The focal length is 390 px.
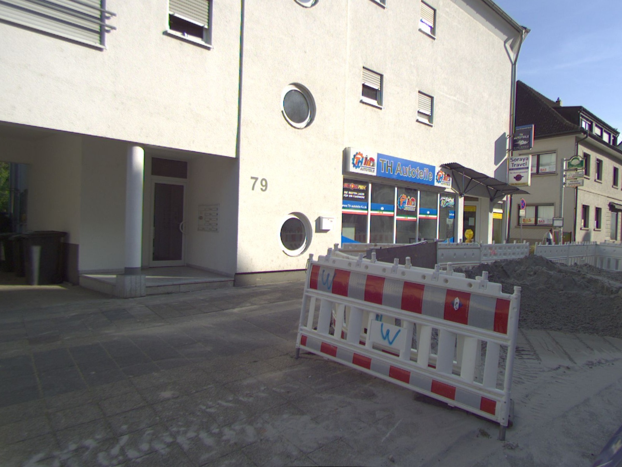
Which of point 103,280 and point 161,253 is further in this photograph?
point 161,253

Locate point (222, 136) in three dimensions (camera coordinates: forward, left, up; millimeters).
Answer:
(7750, 1746, 1855)

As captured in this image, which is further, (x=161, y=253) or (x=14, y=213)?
(x=14, y=213)

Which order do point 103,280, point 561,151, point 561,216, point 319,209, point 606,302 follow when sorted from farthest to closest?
point 561,151 → point 561,216 → point 319,209 → point 103,280 → point 606,302

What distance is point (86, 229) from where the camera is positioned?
8.14 meters

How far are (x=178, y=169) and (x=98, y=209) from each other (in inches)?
109

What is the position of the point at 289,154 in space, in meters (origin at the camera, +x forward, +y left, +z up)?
(8.68, 0.48, 1.71)

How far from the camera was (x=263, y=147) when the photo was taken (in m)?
8.27

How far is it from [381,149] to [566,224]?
18.1 m

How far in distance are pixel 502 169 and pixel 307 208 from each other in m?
10.3

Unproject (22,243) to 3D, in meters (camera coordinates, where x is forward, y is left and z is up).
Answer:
(8.29, 5.96, -0.18)

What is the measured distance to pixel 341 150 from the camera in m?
9.66

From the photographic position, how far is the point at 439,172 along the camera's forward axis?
12.2 meters

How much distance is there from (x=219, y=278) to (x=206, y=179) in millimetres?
2632

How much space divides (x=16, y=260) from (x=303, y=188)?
6642 mm

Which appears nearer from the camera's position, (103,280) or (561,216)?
(103,280)

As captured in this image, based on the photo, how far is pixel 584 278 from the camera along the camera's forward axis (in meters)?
6.28

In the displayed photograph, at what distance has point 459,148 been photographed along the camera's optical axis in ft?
43.4

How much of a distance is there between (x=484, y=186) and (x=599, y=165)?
17692 millimetres

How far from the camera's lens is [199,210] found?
9445 millimetres

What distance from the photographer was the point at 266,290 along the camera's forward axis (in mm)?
7590

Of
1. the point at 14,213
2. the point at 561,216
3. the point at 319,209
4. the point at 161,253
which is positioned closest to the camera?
the point at 319,209

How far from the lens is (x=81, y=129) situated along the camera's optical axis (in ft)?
20.5
